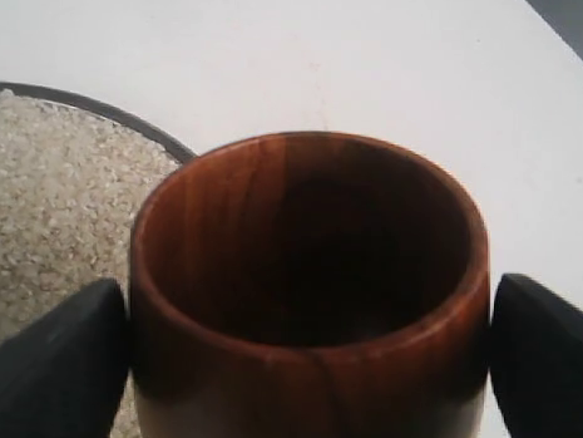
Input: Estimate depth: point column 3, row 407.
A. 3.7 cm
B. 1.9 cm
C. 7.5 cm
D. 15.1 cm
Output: C. 7.5 cm
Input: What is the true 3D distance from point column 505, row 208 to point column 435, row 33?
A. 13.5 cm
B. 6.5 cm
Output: A. 13.5 cm
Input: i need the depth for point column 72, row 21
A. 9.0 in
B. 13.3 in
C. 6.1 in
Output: B. 13.3 in
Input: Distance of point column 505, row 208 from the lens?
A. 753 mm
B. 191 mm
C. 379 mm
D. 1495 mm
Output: C. 379 mm
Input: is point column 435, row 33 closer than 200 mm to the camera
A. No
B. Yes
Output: A. No
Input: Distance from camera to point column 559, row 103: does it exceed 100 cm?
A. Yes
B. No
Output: B. No
